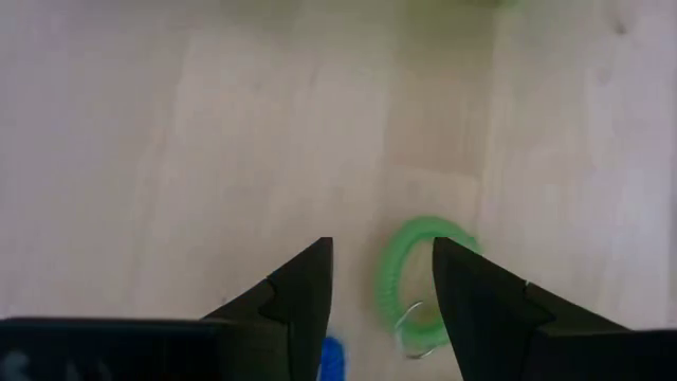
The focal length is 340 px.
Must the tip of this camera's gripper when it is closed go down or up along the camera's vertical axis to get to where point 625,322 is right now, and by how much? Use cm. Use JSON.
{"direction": "down", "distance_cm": 4.1}

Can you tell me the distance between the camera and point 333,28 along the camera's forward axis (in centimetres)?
15.8

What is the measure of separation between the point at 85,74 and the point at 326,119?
105 millimetres

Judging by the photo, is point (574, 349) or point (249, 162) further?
point (249, 162)

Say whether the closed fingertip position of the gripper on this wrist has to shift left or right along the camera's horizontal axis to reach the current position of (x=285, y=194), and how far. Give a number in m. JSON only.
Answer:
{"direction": "left", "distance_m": 0.034}

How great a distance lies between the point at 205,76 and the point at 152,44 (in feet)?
0.089

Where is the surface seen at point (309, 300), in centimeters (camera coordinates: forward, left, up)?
(6.8, 0.6, -2.1)

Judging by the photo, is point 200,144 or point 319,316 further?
point 200,144

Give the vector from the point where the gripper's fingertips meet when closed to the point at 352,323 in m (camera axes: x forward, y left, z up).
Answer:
(0.036, 0.005, -0.036)

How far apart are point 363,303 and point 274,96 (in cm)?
9.8

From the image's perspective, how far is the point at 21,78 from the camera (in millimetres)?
143

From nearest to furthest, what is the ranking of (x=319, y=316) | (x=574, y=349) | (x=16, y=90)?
(x=574, y=349) → (x=319, y=316) → (x=16, y=90)

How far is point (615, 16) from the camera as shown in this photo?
172 mm

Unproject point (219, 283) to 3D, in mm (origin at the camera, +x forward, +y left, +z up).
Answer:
(142, 51, -37)

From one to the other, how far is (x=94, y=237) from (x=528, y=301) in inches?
6.16

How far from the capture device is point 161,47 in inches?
5.90

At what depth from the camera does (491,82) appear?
16.2cm

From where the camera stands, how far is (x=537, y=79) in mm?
164

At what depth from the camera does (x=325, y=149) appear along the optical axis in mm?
152

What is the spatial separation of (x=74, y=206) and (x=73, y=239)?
13 millimetres

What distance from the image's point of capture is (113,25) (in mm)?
149

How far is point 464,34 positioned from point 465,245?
0.328 ft

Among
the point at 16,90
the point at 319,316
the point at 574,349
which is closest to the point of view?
the point at 574,349

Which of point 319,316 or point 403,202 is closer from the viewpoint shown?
point 319,316

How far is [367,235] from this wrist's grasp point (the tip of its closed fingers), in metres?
0.041

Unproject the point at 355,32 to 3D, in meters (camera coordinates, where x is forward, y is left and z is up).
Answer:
(0.158, -0.007, 0.075)

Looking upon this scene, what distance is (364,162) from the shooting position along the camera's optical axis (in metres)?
0.153
